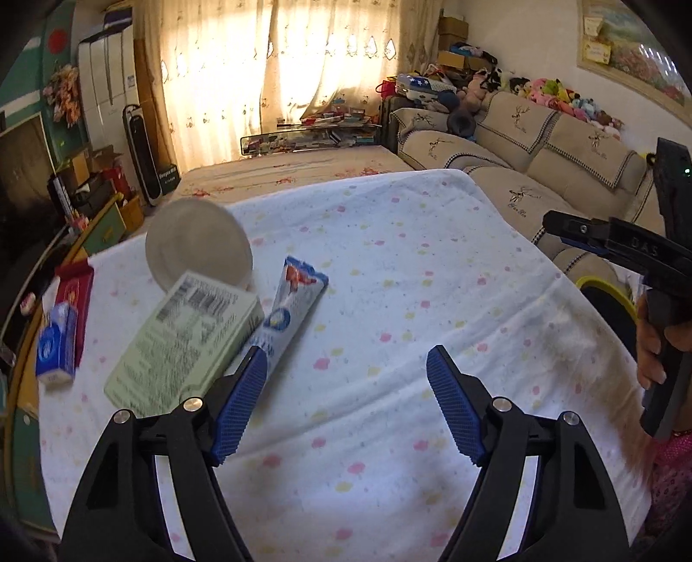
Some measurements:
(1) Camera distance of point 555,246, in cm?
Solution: Looks like 80.9 centimeters.
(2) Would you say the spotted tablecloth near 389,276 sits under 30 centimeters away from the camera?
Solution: yes
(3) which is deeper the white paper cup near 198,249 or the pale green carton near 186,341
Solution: That's the white paper cup.
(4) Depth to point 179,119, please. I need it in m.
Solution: Depth: 1.788 meters.
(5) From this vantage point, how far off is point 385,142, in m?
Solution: Roughly 2.148 meters from the viewpoint.
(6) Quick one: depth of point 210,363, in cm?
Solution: About 13.5 centimeters from the camera.
